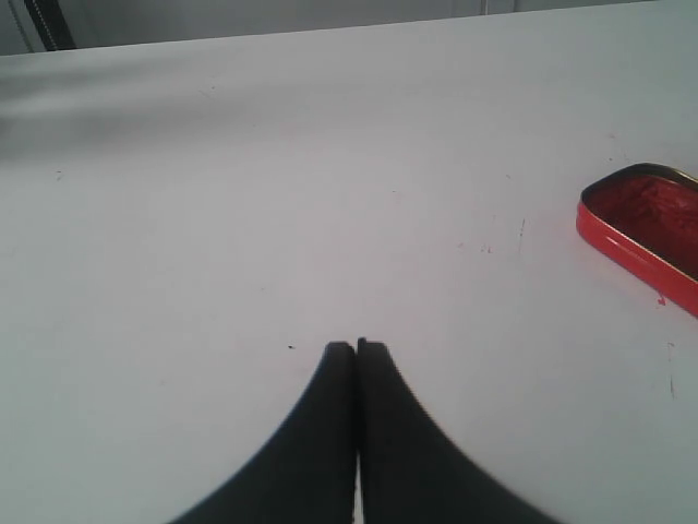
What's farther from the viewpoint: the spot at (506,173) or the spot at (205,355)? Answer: the spot at (506,173)
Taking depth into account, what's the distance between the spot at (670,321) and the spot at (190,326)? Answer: 29.3 cm
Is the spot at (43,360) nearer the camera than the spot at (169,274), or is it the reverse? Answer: the spot at (43,360)
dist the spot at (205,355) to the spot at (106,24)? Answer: 94.5 cm
